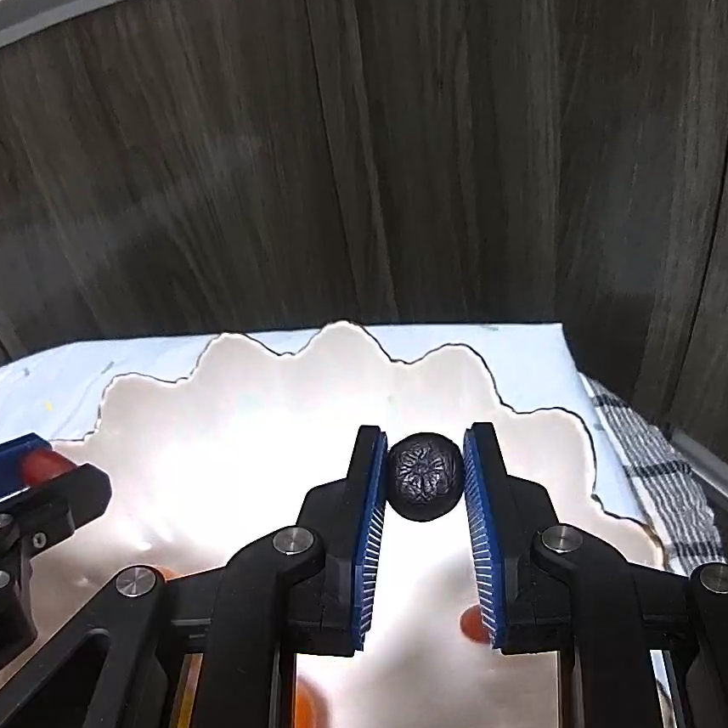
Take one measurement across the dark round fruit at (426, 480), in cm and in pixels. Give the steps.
True size ≈ 2.1 cm
Edges: (426, 432), (426, 522)
Size in the image = 522 − 432 = 90 px
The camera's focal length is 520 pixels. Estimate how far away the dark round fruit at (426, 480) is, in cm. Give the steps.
Depth = focal length × true size / size in the image = 520 × 2.1 / 90 = 12.1 cm
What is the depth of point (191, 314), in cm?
51.8
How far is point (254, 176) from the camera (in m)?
0.491
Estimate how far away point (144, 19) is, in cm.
36.0
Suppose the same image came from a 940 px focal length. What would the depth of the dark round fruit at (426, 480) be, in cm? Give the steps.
Depth = focal length × true size / size in the image = 940 × 2.1 / 90 = 21.9 cm
